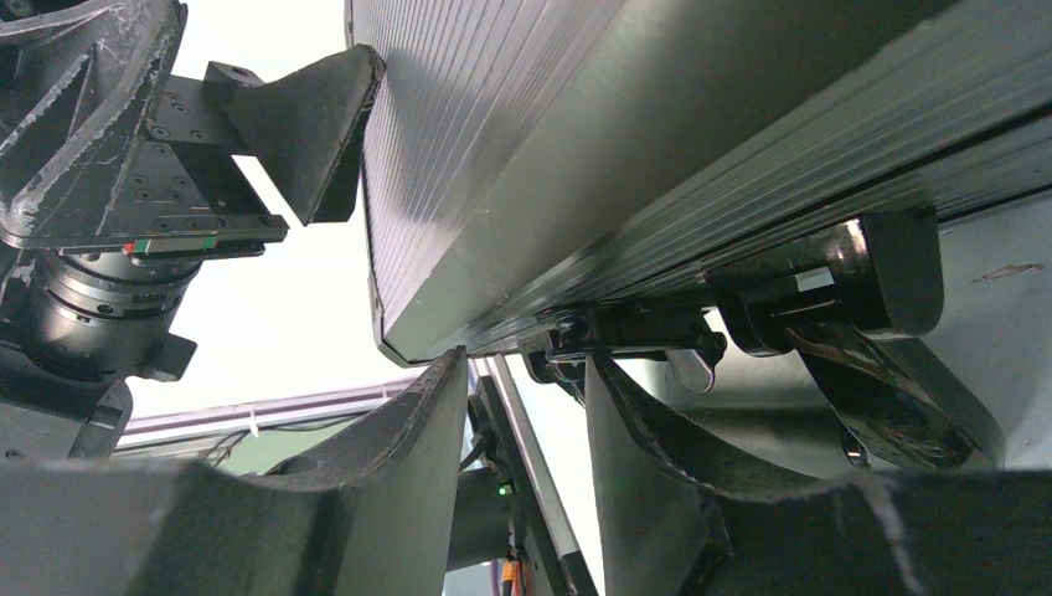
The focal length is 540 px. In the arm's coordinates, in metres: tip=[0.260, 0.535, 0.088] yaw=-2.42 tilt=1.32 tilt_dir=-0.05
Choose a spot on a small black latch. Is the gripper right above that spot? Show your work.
Small black latch: at (633, 333)
Where the gripper would land: (645, 347)
Offset right in the image ≈ 0.021 m (measured in the arm's xy plane; from this camera angle, the point appears left of the landing spot)
Offset up in the image ≈ 0.010 m
Image right, in the arm's axes = (cos(yaw), sin(yaw)) = (cos(-2.42), sin(-2.42)) = (-0.751, -0.661)
Image up, in the arm's axes = (-sin(yaw), cos(yaw)) = (0.661, -0.751)
Move = offset right * image right + offset up * image up = 0.021 * (-0.751, -0.661) + 0.010 * (0.661, -0.751) = (-0.009, -0.021) m
Goal = tip + move = (0.260, 0.535) + (-0.009, -0.021) = (0.251, 0.514) m
Distance to move = sqrt((-0.009)^2 + (-0.021)^2) = 0.023 m
Lined up (within 0.02 m)? 0.023 >= 0.02, so no
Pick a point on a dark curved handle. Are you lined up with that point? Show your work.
Dark curved handle: at (888, 371)
Where the gripper would land: (645, 347)
Offset right in the image ≈ 0.076 m
Offset up in the image ≈ 0.013 m (measured in the arm's xy plane; from this camera angle, the point appears below the landing spot)
Image right, in the arm's axes = (cos(yaw), sin(yaw)) = (cos(-2.42), sin(-2.42)) = (-0.751, -0.661)
Image up, in the arm's axes = (-sin(yaw), cos(yaw)) = (0.661, -0.751)
Move = offset right * image right + offset up * image up = 0.076 * (-0.751, -0.661) + 0.013 * (0.661, -0.751) = (-0.048, -0.060) m
Goal = tip + move = (0.260, 0.535) + (-0.048, -0.060) = (0.212, 0.475) m
Distance to move = sqrt((-0.048)^2 + (-0.060)^2) = 0.077 m
Lined up (within 0.02 m)? 0.077 >= 0.02, so no
